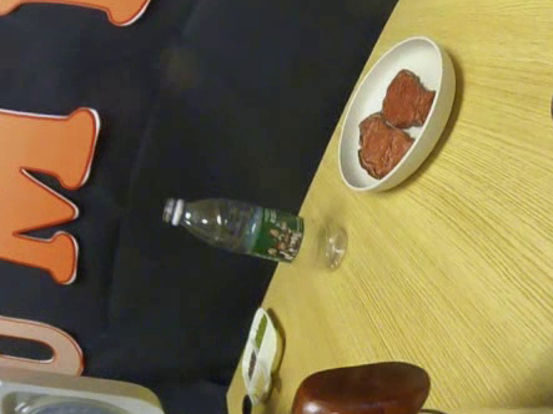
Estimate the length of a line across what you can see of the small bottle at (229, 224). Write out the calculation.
True size ≈ 15.7 cm
Edges: (164, 210), (301, 240)
Size in pixels = sqrt((301 - 164)^2 + (240 - 210)^2) = 140 px
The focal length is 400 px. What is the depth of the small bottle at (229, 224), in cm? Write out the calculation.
Depth = focal length * true size / size in pixels = 400 * 15.7 / 140 = 44.9 cm
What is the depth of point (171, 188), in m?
0.62
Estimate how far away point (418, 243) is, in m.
0.35
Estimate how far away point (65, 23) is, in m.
0.41
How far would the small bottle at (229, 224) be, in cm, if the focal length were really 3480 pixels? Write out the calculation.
Depth = focal length * true size / size in pixels = 3480 * 15.7 / 140 = 390.3 cm
